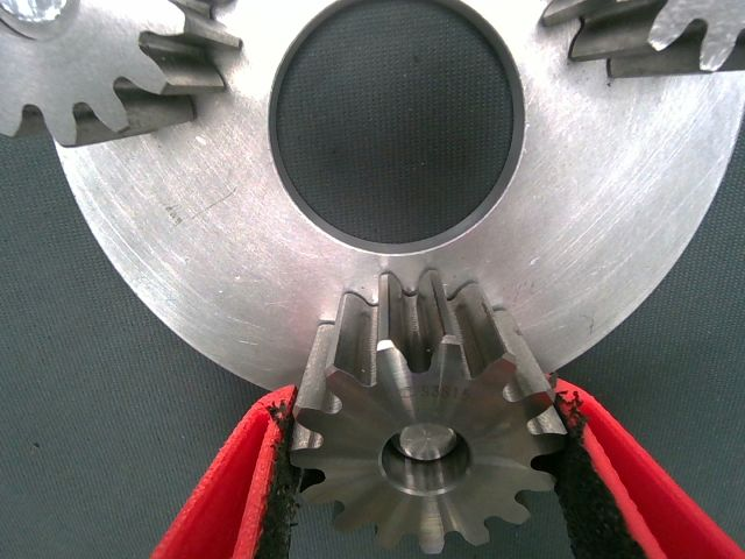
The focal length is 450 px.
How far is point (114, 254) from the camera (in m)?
0.097
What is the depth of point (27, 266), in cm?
10.5
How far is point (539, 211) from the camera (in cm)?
9.3
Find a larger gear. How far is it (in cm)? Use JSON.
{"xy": [425, 448], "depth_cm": 8.5}
